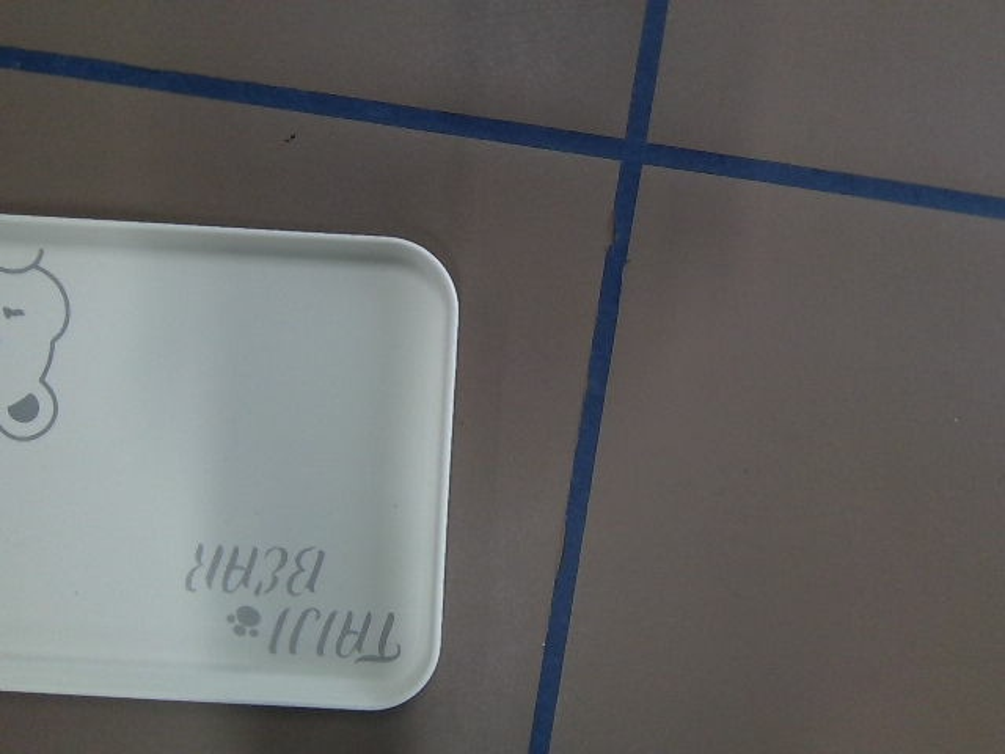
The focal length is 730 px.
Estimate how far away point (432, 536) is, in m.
0.352
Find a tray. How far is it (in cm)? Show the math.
Position in the image: (228, 399)
Opposite edges: (205, 699), (231, 230)
Size in the image = sqrt((231 - 205)**2 + (699 - 230)**2) = 470 px
Actual size ~ 22.6 cm
Depth = focal length * actual size / size in the image = 730 * 22.6 / 470 = 35.1 cm
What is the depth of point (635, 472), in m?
0.354
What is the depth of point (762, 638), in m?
0.362
